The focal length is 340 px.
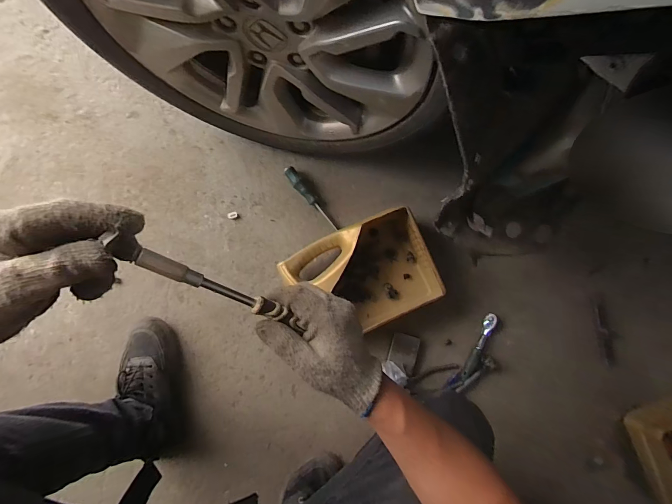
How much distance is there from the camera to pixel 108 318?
2.325ft

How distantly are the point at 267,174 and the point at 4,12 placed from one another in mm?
678

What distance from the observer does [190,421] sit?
2.261 ft

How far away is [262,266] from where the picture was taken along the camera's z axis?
739 mm

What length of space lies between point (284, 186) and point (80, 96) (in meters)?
0.492

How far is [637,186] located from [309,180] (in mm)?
652

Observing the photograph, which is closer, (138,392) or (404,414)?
(404,414)

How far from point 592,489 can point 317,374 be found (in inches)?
31.83

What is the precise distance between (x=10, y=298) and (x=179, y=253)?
545mm

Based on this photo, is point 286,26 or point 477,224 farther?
point 477,224

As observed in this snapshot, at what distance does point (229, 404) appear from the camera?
2.286 feet

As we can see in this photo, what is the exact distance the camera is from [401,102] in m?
0.519

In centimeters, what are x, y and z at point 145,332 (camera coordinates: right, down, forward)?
(-36.5, 15.5, 65.2)

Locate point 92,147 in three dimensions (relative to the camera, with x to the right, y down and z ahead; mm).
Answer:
(-536, -231, 750)

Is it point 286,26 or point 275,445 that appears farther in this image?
point 275,445

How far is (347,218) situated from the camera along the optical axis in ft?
2.488

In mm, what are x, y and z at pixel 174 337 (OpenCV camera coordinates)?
(-328, 175, 691)

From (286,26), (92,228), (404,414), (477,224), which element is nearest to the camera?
(92,228)

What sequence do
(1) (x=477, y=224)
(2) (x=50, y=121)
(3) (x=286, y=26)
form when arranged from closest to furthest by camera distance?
(3) (x=286, y=26) → (1) (x=477, y=224) → (2) (x=50, y=121)

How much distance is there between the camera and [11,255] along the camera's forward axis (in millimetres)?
224

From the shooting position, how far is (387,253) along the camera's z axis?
2.497ft

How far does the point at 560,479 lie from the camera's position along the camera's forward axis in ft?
2.419

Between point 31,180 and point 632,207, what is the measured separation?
129.2 cm
